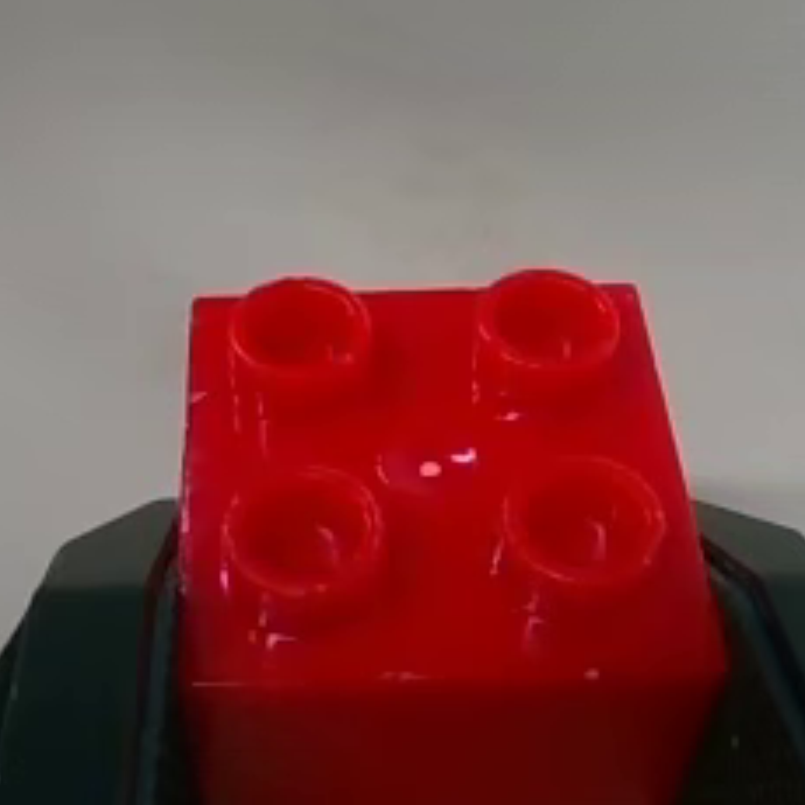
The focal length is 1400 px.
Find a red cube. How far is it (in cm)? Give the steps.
Position in the image: (456, 645)
Edges: (185, 610), (709, 594)
Size in the image = sqrt((709 - 185)^2 + (610 - 594)^2) = 524 px
Real size ≈ 2.9 cm
Depth = focal length * real size / size in the image = 1400 * 2.9 / 524 = 7.7 cm
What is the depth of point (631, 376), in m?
0.084
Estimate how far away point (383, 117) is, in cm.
14.4
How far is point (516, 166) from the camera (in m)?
0.140
